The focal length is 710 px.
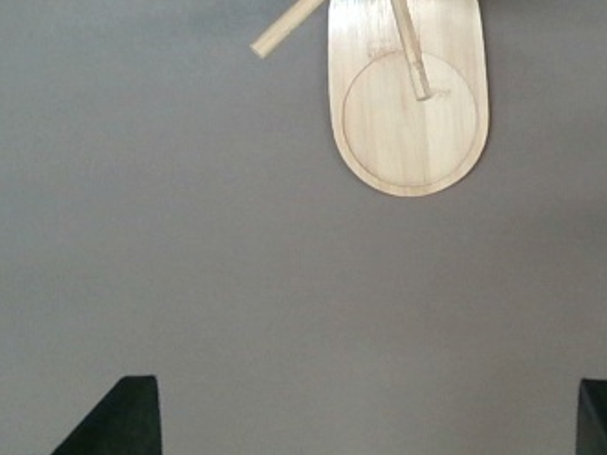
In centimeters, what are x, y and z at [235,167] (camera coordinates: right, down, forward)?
(-5.9, -5.5, 65.6)

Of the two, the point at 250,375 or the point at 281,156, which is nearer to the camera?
the point at 281,156

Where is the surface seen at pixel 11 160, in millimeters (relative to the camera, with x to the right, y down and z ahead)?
(-264, -64, 694)

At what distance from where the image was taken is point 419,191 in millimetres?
621

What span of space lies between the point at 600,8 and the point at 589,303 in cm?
26.4

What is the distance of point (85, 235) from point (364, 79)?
29.9 centimetres

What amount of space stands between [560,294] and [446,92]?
21.2 centimetres

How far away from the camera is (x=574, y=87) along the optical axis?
1.905 ft

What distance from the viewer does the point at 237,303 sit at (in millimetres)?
688

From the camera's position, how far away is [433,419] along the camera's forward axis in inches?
26.84

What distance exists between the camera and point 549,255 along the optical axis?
62.2 cm

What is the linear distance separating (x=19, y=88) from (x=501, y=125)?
1.426 ft

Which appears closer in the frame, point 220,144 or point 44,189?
point 220,144

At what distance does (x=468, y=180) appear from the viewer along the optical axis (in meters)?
0.62

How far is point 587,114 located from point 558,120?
26 mm

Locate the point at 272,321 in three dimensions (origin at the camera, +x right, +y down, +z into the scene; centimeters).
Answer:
(-2.6, 8.6, 68.7)

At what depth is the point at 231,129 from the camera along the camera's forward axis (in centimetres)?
64.7

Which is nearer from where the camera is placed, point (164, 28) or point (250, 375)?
point (164, 28)

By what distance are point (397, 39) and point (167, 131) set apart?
0.22 metres

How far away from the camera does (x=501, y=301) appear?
2.102 feet

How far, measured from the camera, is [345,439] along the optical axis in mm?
703
